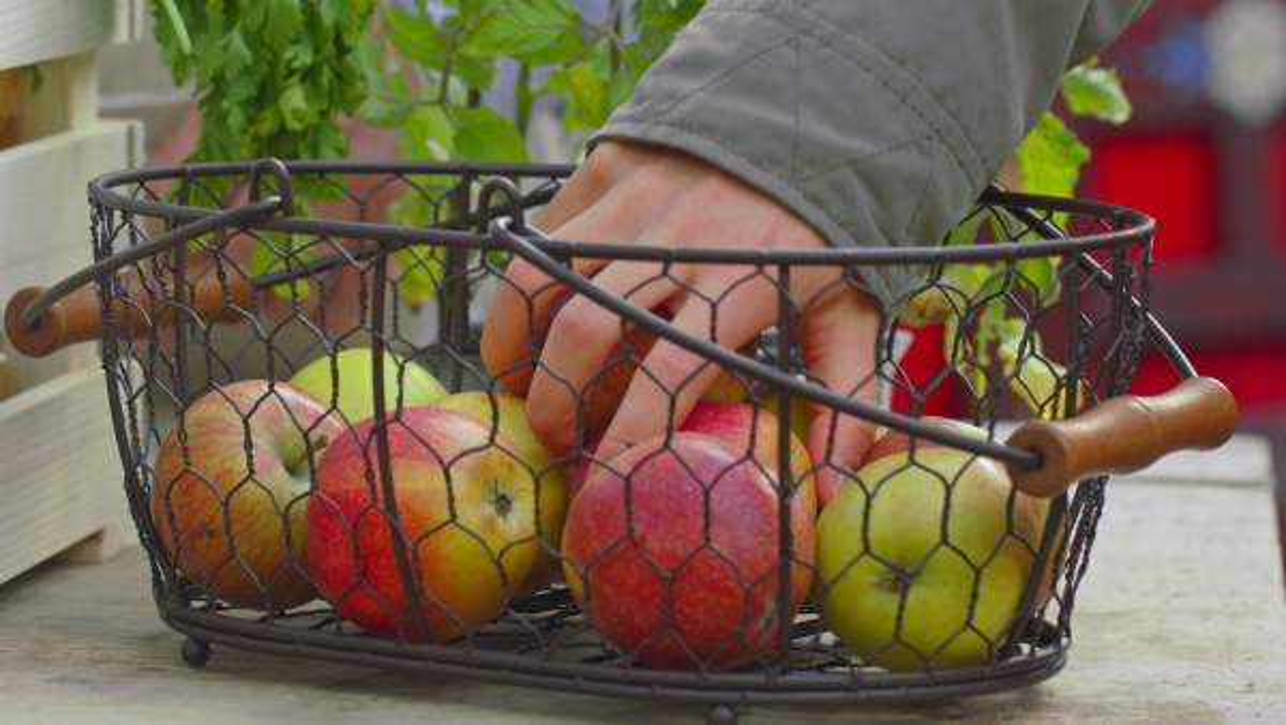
Prompt: So how much further back is point (41,498) than the apple near (684,554), then? A rough figure will do.
Response: about 21 cm

Prompt: How far from the camera would you say the wooden handle grip near (1124,434) is? A rough figure will do.
Response: about 76 cm

Prompt: Compute the depth of the yellow apple near (924,558) in camera coordinates. A rough figure will do.
Response: about 79 cm

Prompt: Determine the distance from the wooden handle grip near (1124,434) to point (881,142). A rough figure will do.
Response: about 15 cm

Prompt: Camera distance of point (881,142)? A rough figure will do.
Response: about 86 cm

Prompt: What's the camera's distance to point (309,421)? A rough figure will do.
Response: about 88 cm

Prompt: depth of point (446,526)
A rough figure will do.
Response: about 81 cm

